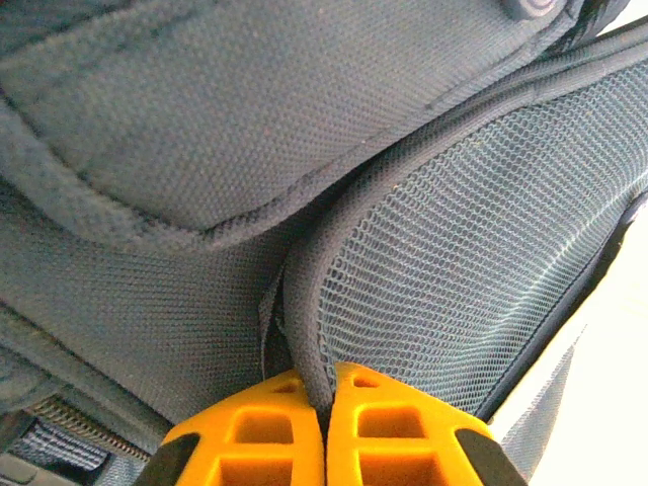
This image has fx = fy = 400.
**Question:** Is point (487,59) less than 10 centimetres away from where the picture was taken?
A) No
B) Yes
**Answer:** B

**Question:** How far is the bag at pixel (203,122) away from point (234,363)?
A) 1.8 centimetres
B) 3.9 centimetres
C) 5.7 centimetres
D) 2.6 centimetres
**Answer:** C

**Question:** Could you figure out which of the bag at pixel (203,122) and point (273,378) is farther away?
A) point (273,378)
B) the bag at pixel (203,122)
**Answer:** A

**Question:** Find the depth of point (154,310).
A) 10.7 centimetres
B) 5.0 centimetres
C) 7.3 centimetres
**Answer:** C

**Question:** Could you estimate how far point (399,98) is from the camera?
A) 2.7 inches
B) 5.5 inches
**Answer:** A

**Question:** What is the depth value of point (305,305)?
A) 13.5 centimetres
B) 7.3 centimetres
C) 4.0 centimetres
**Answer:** B

